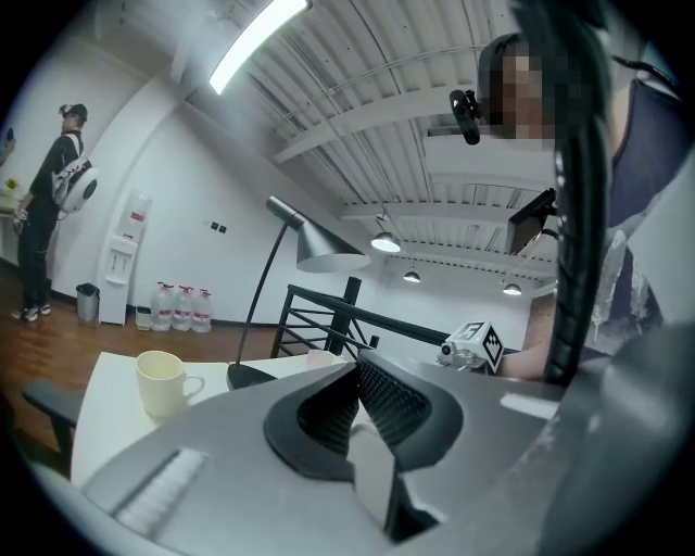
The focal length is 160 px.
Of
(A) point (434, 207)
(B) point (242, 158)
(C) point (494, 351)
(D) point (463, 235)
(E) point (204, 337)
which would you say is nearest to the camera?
(C) point (494, 351)

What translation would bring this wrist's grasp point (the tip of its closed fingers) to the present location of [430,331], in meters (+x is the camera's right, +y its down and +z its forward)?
(0.433, 0.257, 0.714)

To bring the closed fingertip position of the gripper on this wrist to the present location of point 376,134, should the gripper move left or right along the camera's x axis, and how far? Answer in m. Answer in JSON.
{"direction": "right", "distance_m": 0.318}

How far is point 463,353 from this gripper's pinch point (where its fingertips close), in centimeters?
21.7

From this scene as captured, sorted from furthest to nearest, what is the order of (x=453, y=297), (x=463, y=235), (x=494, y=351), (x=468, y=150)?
(x=453, y=297), (x=463, y=235), (x=468, y=150), (x=494, y=351)

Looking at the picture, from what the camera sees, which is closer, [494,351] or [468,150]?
[494,351]

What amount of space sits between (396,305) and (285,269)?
3493mm

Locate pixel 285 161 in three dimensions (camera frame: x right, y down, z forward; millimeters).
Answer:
(-1067, -1867, 2250)

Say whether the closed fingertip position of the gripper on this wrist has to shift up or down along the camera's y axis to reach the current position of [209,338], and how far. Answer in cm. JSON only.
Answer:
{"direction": "down", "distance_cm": 71.7}

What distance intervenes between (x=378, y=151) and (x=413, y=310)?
4117 millimetres

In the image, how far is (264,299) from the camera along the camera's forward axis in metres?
2.515

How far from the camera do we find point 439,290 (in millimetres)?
4444

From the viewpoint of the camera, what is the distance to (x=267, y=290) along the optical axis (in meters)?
2.552

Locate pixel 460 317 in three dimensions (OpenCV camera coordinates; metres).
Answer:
(3.071, 1.177, 3.980)

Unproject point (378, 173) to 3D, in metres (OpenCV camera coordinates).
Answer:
(0.437, -1.605, 2.304)

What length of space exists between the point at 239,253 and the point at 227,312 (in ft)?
2.879

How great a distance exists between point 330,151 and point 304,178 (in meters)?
0.720

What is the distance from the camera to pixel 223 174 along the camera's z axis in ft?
5.425

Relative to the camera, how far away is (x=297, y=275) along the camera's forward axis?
117.43 inches

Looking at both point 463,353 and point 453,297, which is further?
point 453,297

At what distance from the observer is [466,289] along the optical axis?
4109 mm

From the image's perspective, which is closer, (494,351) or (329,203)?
(494,351)

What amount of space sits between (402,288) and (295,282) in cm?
330.5

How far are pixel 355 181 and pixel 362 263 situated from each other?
2849mm

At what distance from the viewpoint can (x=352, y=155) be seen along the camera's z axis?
2099mm

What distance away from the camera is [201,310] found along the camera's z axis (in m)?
1.589

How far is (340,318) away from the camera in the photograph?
221.7cm
